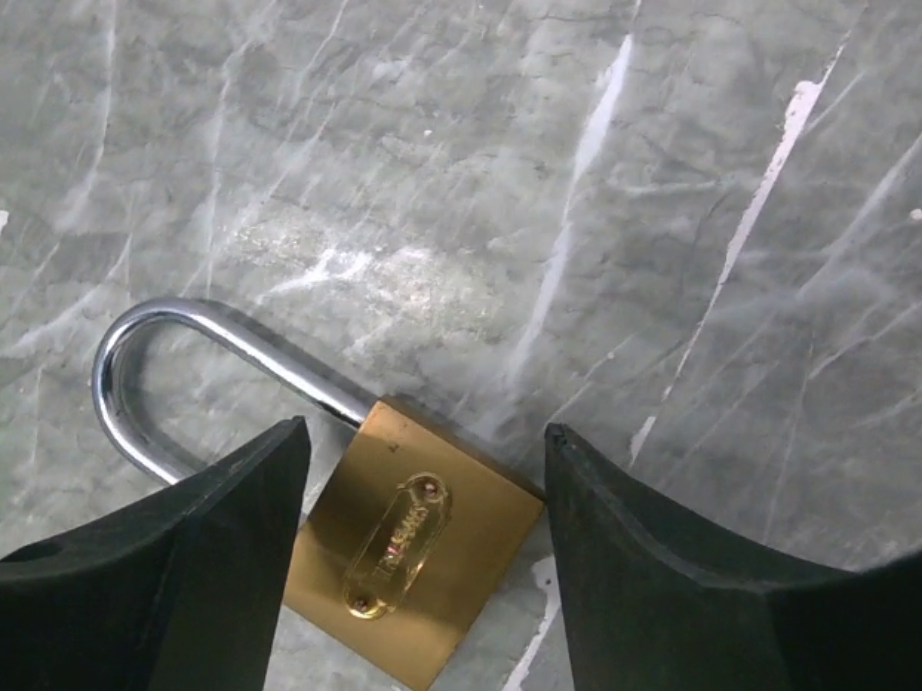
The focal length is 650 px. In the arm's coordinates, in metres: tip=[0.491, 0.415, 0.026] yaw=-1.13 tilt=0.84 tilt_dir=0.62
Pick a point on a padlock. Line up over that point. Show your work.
Padlock: pixel (424, 515)
Going straight down, the gripper lands at: (422, 433)
Offset right in the image ~ 0.003 m
Offset up in the image ~ -0.016 m
Image right, in the arm's axes = (cos(yaw), sin(yaw)) = (cos(-1.13), sin(-1.13)) = (0.427, -0.904)
Image up, in the arm's axes = (-sin(yaw), cos(yaw)) = (0.904, 0.427)
Move = offset right * image right + offset up * image up = 0.003 * (0.427, -0.904) + (-0.016) * (0.904, 0.427) = (-0.013, -0.010) m
Goal = tip + move = (0.491, 0.415) + (-0.013, -0.010) = (0.478, 0.405) m
Distance to move = sqrt((-0.013)**2 + (-0.010)**2) = 0.016 m
Lined up already (within 0.02 m)? 0.016 < 0.02, so yes
